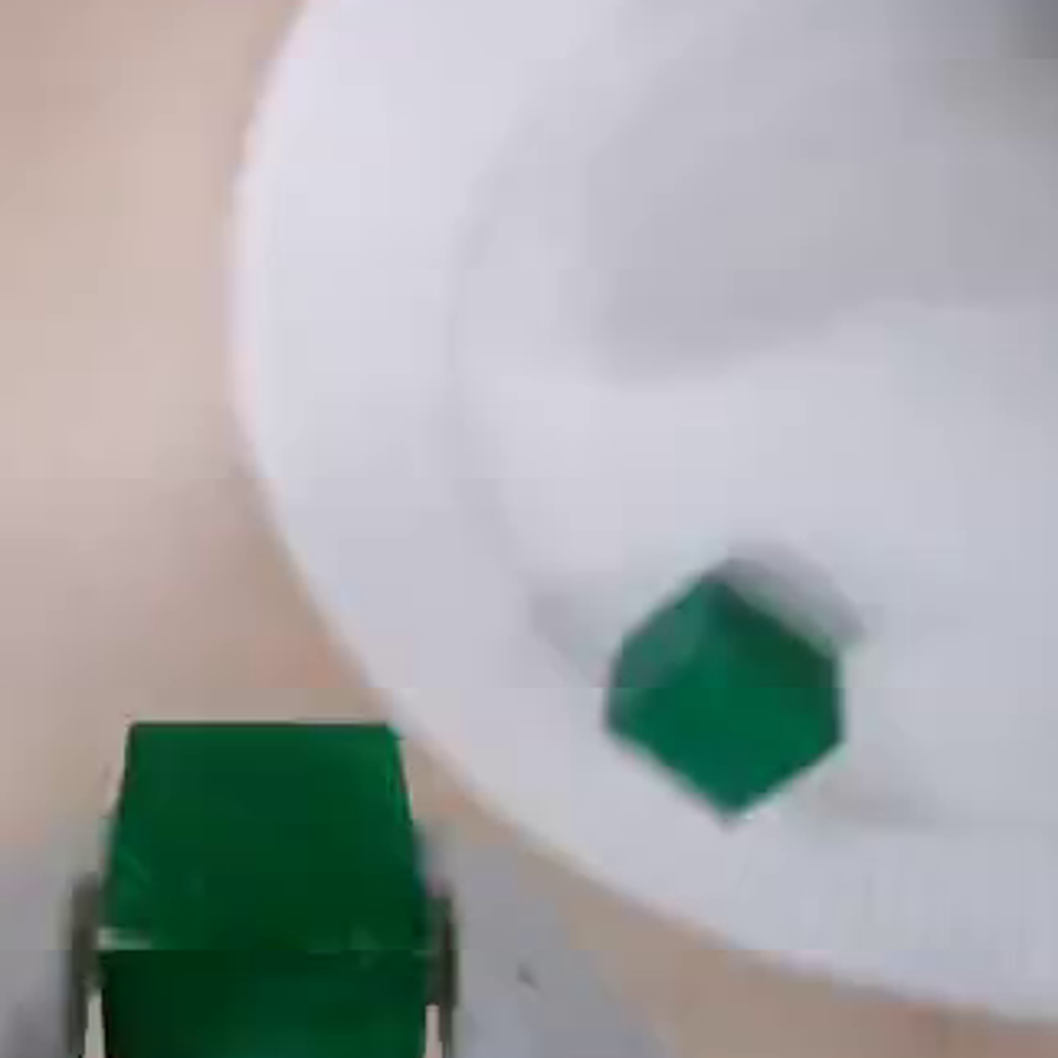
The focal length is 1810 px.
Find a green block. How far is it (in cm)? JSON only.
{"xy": [722, 686], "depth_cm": 23.4}
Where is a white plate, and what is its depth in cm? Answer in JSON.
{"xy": [745, 185], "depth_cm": 22.8}
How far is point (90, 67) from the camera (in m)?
0.27
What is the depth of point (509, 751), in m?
0.28
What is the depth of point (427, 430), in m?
0.26
